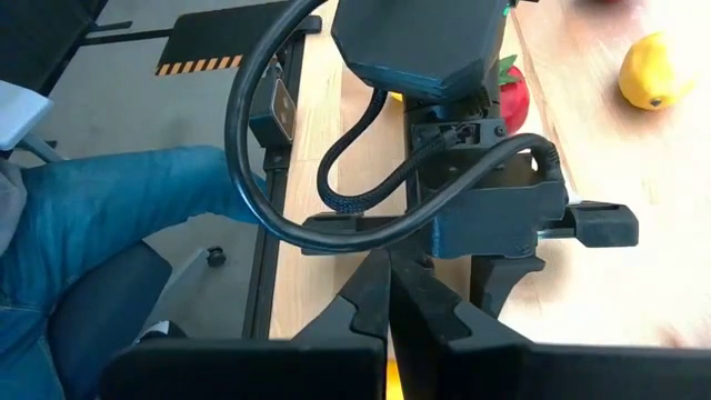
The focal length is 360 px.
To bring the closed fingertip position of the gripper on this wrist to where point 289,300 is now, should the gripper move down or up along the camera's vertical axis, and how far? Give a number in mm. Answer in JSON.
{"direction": "down", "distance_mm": 55}

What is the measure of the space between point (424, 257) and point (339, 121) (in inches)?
7.20

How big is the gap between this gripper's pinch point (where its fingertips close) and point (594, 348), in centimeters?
7.5

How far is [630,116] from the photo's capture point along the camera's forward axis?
0.301 metres

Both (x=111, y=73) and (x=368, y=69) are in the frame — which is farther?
(x=111, y=73)

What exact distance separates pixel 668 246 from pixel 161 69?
2.078 m

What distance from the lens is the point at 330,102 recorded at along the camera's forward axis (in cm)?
35.8

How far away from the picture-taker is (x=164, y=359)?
0.113 feet

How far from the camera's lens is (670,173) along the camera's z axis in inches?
10.68

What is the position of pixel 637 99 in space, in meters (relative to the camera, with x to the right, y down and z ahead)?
(0.228, -0.082, 0.290)

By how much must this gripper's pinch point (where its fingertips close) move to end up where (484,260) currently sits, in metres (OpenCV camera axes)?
(0.063, 0.015, 0.096)

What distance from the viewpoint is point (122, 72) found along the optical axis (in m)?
1.831

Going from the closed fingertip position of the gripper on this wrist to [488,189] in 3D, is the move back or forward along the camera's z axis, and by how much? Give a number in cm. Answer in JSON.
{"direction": "forward", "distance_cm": 4.4}

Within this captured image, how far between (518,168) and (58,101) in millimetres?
2320

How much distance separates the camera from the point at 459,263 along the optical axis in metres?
0.259

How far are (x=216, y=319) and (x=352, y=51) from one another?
1.151 m

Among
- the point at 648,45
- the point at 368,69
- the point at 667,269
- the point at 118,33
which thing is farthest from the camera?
the point at 118,33

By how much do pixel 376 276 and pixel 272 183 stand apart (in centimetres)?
24.9

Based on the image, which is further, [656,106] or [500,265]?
[656,106]

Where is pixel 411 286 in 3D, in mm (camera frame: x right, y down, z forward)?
(12, 19, 81)

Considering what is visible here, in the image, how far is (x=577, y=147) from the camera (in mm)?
294

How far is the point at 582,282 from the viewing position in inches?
9.53

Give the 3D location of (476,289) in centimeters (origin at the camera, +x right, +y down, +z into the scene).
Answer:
(7.3, 5.5, 22.1)

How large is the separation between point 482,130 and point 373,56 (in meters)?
0.079

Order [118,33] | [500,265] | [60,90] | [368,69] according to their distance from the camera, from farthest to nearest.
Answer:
1. [118,33]
2. [60,90]
3. [500,265]
4. [368,69]

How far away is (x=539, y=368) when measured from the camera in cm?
3.6
